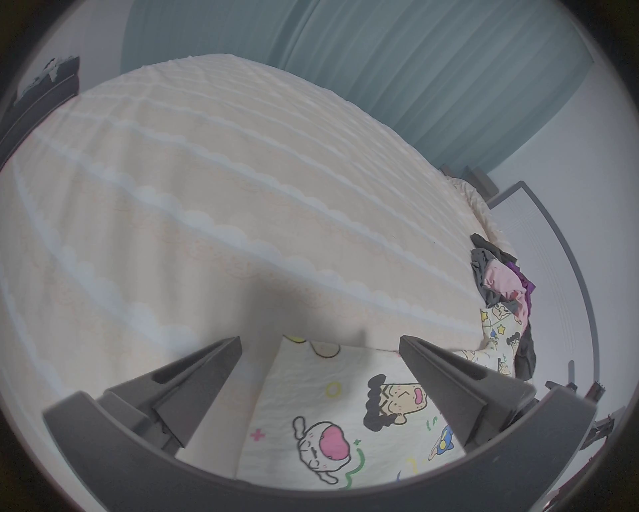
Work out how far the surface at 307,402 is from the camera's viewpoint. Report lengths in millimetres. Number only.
89
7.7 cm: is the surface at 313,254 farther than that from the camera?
Yep.
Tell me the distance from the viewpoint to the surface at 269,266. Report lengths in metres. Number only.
0.122
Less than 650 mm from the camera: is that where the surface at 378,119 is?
Nope.
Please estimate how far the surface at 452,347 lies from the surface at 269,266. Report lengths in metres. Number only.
0.247
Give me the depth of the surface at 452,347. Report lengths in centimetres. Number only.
17.7
